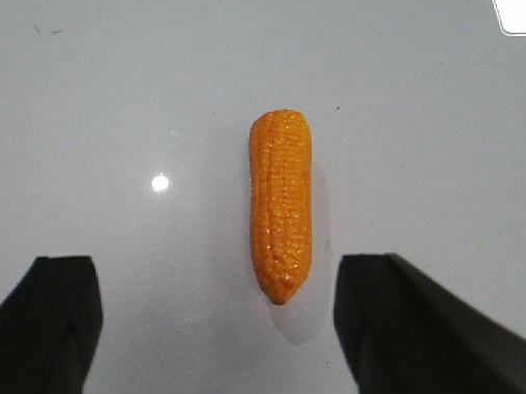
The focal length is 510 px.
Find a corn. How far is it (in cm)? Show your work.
Location: (281, 138)
Opposite edges: (280, 110), (280, 303)
Span in the image = 303 - 110 = 193 px
Physical span ≈ 13.0 cm
Depth = focal length · physical span / span in the image = 510 · 13.0 / 193 = 34.4 cm
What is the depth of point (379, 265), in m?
0.106
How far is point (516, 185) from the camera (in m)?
0.351
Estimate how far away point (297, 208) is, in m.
0.315
